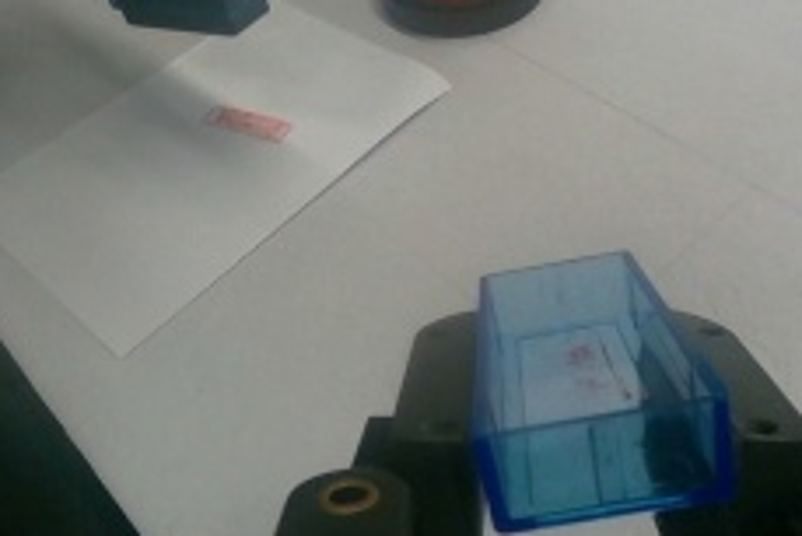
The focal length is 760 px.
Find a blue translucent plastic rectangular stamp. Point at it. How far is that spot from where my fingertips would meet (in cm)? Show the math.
Where the fingertips would meet: at (559, 376), depth ≈ 11.2 cm
Blue translucent plastic rectangular stamp: at (600, 429), depth ≈ 7.5 cm
Ahead = object depth - fingertip depth = 7.5 - 11.2 = -3.7 cm
Right of the fingertips ≈ 0.1 cm
Down from the fingertips ≈ 0.3 cm
Distance = √(ahead² + right² + down²) = √((-3.7)² + 0.1² + 0.3²) = 3.7 cm
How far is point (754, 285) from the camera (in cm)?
22.2
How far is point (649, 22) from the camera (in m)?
0.293
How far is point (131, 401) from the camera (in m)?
0.217
